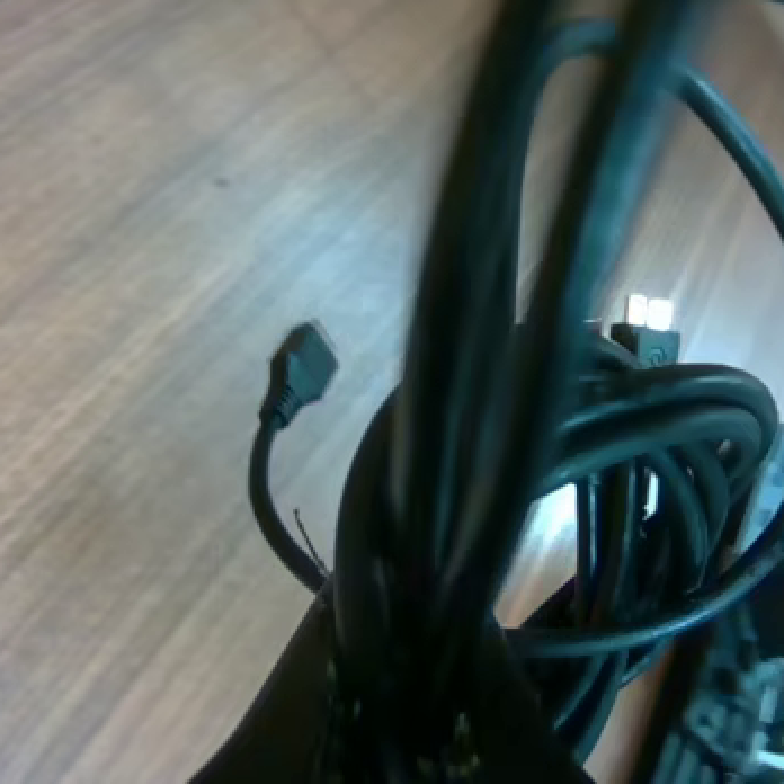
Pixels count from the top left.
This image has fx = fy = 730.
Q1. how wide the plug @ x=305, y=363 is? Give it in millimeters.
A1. 29 millimeters.

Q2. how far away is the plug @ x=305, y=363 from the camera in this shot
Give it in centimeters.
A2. 35.3 centimeters.

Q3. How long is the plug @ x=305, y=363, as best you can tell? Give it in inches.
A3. 2.1 inches.

